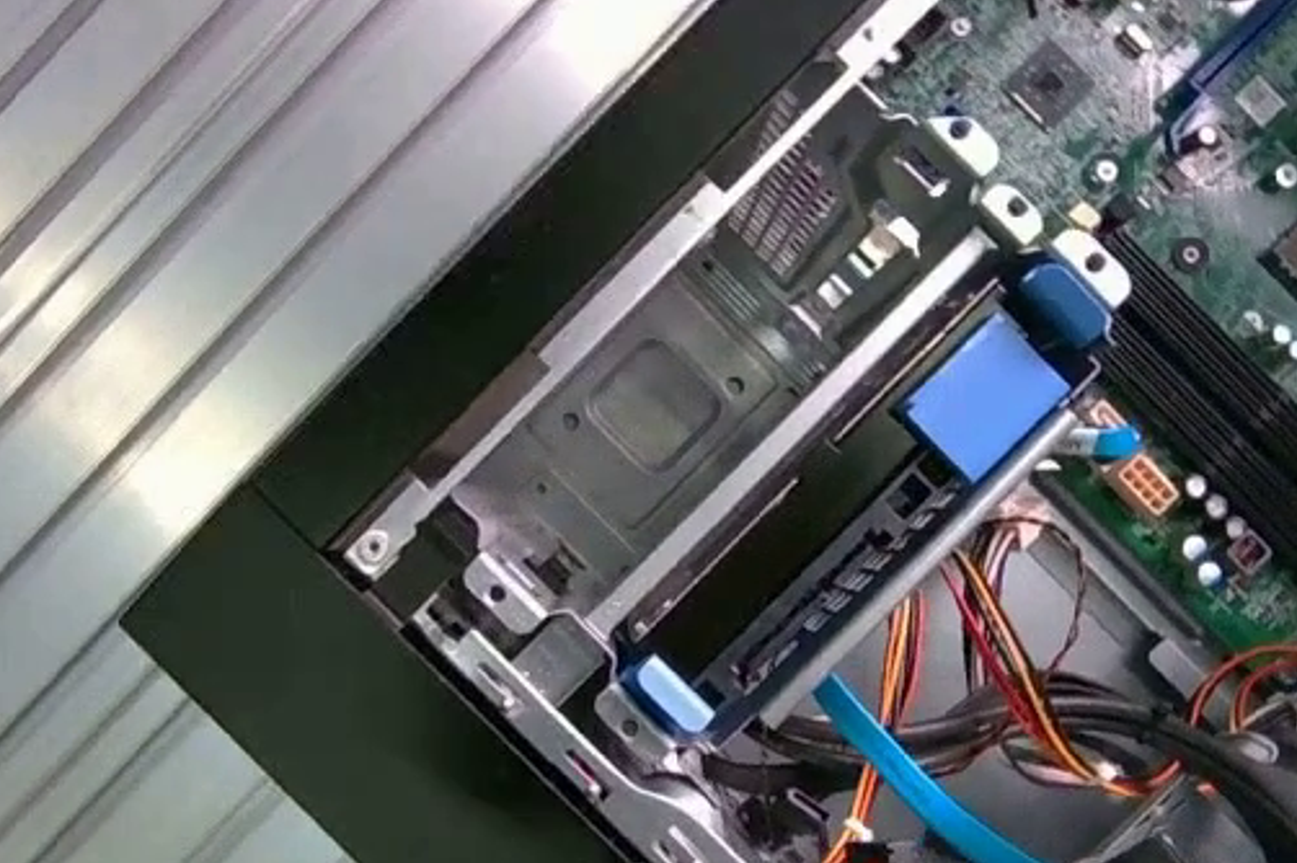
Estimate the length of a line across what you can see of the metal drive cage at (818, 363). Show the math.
Real size ≈ 8.5 cm
Endpoints: (671, 218), (978, 521)
Apparent size = √((978 - 671)² + (521 - 218)²) = 431 px
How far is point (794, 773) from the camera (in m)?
0.283
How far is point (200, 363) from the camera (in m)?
0.356
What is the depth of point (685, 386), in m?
0.347
